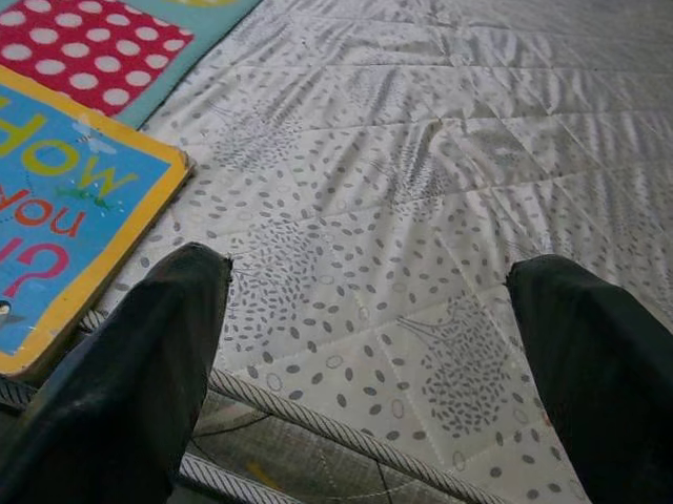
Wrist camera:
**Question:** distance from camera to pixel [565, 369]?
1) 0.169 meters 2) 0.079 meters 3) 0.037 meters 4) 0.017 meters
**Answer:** 2

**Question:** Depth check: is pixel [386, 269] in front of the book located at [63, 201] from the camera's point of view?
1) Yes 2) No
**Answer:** 2

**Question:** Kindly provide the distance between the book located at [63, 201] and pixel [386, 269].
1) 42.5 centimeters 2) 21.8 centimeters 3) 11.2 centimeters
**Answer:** 2

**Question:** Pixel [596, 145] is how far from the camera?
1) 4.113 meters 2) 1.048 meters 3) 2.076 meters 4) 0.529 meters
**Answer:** 4

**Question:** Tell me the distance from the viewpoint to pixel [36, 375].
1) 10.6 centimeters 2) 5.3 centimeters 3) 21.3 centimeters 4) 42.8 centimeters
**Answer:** 3

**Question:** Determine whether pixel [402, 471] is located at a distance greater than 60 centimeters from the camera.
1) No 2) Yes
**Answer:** 1

